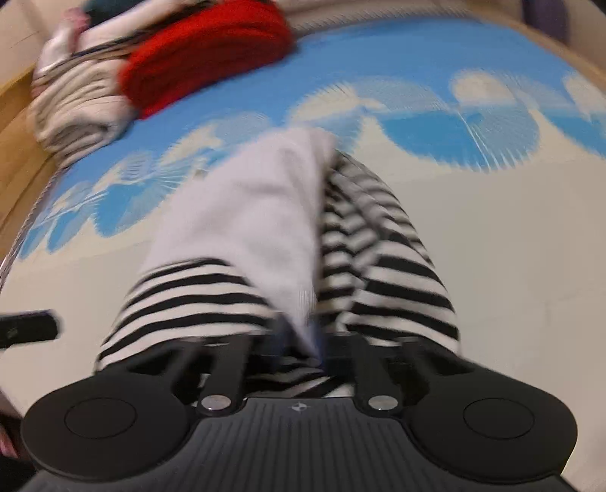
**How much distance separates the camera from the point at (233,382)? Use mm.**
67 millimetres, roughly.

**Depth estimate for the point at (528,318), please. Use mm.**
Its depth is about 186 millimetres.

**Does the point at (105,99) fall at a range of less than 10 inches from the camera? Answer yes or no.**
no

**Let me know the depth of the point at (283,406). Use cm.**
Estimated at 5.9 centimetres.

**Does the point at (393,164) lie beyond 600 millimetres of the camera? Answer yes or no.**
no

